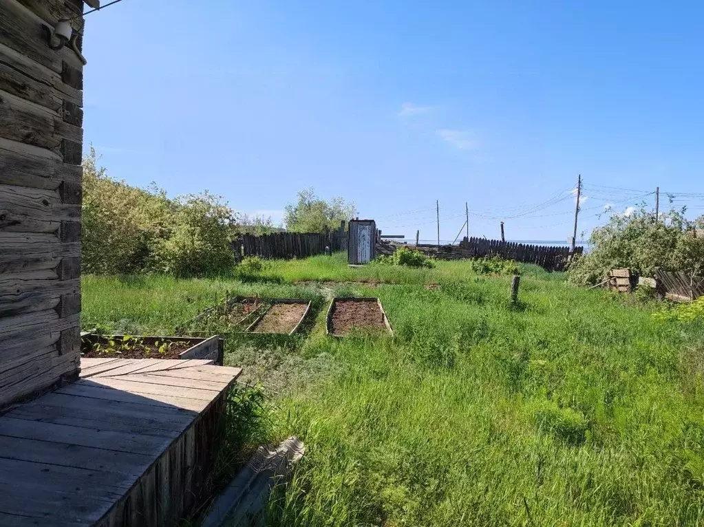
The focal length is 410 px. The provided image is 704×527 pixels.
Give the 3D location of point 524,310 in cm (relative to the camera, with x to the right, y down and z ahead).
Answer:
(350, 96, 831)

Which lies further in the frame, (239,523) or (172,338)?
(172,338)

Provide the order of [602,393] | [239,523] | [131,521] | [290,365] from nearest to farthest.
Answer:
[131,521], [239,523], [602,393], [290,365]

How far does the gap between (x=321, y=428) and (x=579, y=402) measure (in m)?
2.60

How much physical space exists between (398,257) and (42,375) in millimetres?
14737

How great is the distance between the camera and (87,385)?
2691 mm

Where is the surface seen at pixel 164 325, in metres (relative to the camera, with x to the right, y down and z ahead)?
(-2.83, 0.93, 6.15)

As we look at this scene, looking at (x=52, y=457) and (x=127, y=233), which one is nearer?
(x=52, y=457)

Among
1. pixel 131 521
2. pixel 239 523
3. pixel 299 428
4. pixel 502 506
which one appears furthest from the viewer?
pixel 299 428

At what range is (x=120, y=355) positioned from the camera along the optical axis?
3.95 metres

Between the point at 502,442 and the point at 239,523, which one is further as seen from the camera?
the point at 502,442

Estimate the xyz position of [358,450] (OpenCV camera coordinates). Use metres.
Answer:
(0.05, 1.36, 2.96)

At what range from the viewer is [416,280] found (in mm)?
12219

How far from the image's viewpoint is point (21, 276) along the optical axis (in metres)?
2.33

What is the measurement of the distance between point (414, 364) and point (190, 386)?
2960 millimetres

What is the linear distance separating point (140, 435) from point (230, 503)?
2.04ft

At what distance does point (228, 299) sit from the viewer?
8031 mm

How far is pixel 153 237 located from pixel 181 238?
1412mm

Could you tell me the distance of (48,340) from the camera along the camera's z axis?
2529mm

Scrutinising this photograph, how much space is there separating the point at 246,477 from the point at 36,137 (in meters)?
2.38

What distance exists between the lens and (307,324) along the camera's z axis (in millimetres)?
7277

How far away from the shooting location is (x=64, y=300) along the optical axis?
2.65m

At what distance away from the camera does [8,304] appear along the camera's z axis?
224cm
